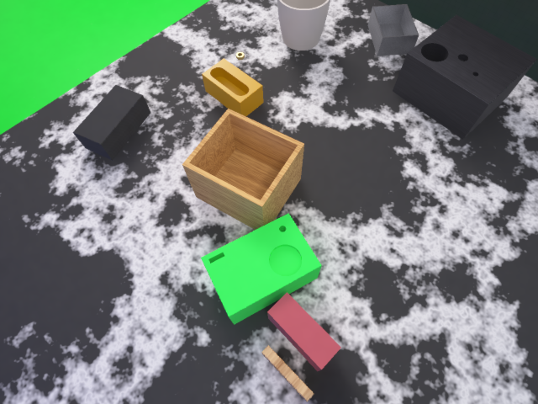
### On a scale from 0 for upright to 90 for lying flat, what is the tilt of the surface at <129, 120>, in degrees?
0 degrees

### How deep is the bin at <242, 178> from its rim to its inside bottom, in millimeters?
79 mm

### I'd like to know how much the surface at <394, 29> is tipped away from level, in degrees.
0 degrees

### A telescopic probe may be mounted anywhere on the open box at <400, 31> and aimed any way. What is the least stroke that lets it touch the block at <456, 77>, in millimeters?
33 mm

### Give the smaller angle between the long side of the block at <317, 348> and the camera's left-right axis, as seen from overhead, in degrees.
46 degrees

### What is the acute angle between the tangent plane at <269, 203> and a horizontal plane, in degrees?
89 degrees

